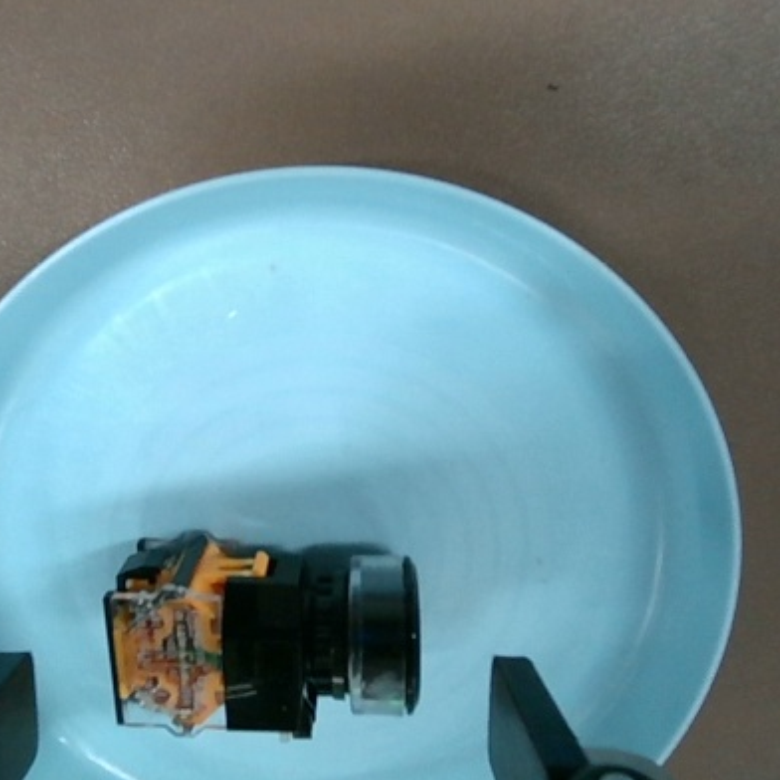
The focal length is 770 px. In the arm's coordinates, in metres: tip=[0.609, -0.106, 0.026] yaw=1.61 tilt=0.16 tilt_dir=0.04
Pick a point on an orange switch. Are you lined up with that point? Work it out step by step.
Orange switch: at (261, 631)
Spot straight below the gripper: (262, 697)
Offset right in the picture ≈ 0.000 m
Offset up in the picture ≈ 0.015 m
Picture right, in the arm's axes = (cos(yaw), sin(yaw)) = (cos(1.61), sin(1.61)) = (-0.039, 0.999)
Picture up, in the arm's axes = (-sin(yaw), cos(yaw)) = (-0.999, -0.039)
Move = offset right * picture right + offset up * picture up = 0.000 * (-0.039, 0.999) + 0.015 * (-0.999, -0.039) = (-0.015, -0.001) m
Goal = tip + move = (0.609, -0.106) + (-0.015, -0.001) = (0.594, -0.107) m
Distance to move = sqrt((-0.015)^2 + (-0.001)^2) = 0.015 m
Lined up (within 0.02 m)? 0.015 < 0.02, so yes
